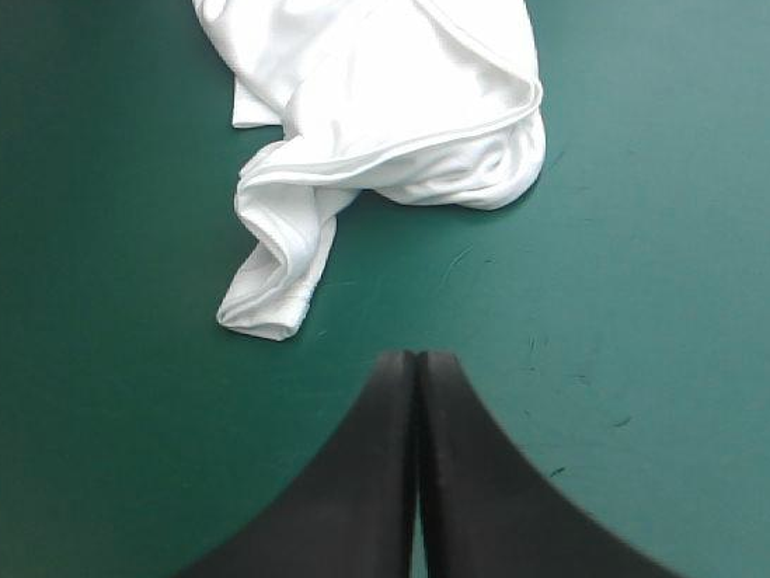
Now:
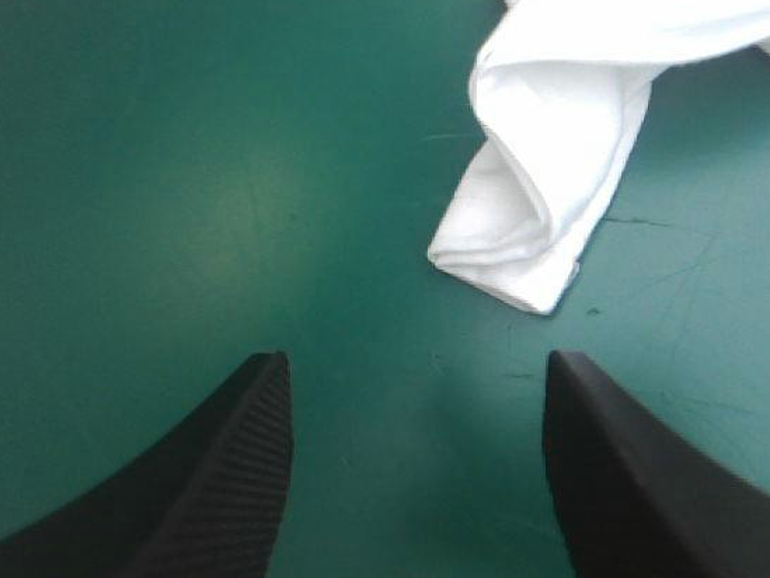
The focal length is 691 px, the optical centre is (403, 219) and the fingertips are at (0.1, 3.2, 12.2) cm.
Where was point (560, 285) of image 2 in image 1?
[300, 315]
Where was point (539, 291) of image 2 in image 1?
[287, 316]
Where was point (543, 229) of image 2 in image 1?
[284, 268]
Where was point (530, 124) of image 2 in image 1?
[269, 217]
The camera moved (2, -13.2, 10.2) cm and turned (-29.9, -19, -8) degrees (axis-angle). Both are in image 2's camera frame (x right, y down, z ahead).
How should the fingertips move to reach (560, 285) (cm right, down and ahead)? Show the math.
Same point in image 1: (300, 315)
Lens distortion: small
Corrected for the turn = (300, 315) rotated by (29.9, 19, 8) degrees = (551, -63)
Disparity in y = -63 − 285 = -348 px
Pixels from centre = -63 − 219 = -282 px
Depth = (focal length × move down − pixels from centre × move ahead) / disparity = (691 × (-13.2) − (-282) × 10.2) / (-348) = (-9121.2 − (-2876.4)) / (-348) = -6244.8 / (-348) = 17.9 cm
Right of the camera = (x − centre x) × depth / focal length = (560 − 403) × 17.9 / 691 = 4.1 cm
Down from the camera = (y − centre y) × depth / focal length = (285 − 219) × 17.9 / 691 = 1.7 cm
Offset = (right, down, depth) − fingertips = (4.1, 1.7, 17.9) − (0.1, 3.2, 12.2) = (4.0, -1.5, 5.7) cm
Between the fingers? no
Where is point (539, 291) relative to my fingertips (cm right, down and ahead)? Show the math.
Same point in image 1: (287, 316)
Lens distortion: small
Corrected for the turn = (287, 316) rotated by (29.9, 19, 8) degrees = (537, -63)
Disparity in y = -63 − 291 = -354 px
Pixels from centre = -63 − 219 = -282 px
Depth = (focal length × move down − pixels from centre × move ahead) / disparity = (691 × (-13.2) − (-282) × 10.2) / (-354) = (-9121.2 − (-2876.4)) / (-354) = -6244.8 / (-354) = 17.6 cm
Right of the camera = (x − centre x) × depth / focal length = (539 − 403) × 17.6 / 691 = 3.5 cm
Down from the camera = (y − centre y) × depth / focal length = (291 − 219) × 17.6 / 691 = 1.8 cm
Offset = (right, down, depth) − fingertips = (3.5, 1.8, 17.6) − (0.1, 3.2, 12.2) = (3.4, -1.4, 5.4) cm
Between the fingers? no
